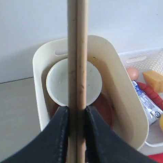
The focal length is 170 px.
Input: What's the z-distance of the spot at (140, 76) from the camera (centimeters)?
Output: 48.3 centimeters
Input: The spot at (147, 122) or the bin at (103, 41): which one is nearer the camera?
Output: the spot at (147, 122)
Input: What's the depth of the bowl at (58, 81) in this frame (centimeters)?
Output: 41.6 centimeters
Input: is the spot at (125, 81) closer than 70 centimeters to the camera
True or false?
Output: true
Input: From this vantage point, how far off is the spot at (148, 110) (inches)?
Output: 15.5 inches
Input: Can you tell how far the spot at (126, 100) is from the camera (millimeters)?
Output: 346 millimeters
